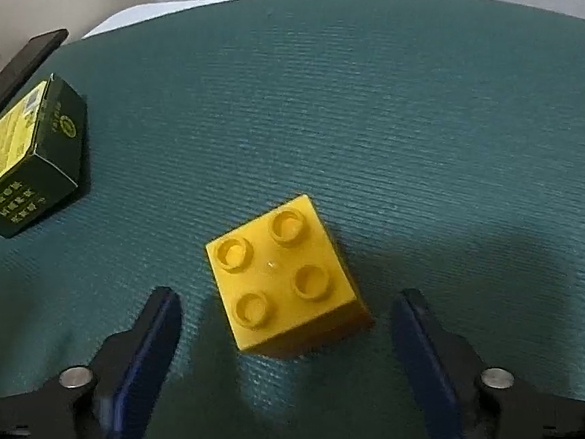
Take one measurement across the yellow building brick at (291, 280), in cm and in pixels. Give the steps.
Real size ≈ 3.1 cm
Edges: (225, 312), (340, 257)
Size in pixels = √((340 − 225)² + (312 − 257)²) = 127 px
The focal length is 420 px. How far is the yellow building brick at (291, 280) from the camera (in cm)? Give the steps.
Distance from the camera = focal length × real size / size in pixels = 420 × 3.1 / 127 = 10.3 cm
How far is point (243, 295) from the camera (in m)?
0.097
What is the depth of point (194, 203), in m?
0.161
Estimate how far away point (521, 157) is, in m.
0.127
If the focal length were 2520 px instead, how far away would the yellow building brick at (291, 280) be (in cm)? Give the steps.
Distance from the camera = focal length × real size / size in pixels = 2520 × 3.1 / 127 = 61.5 cm
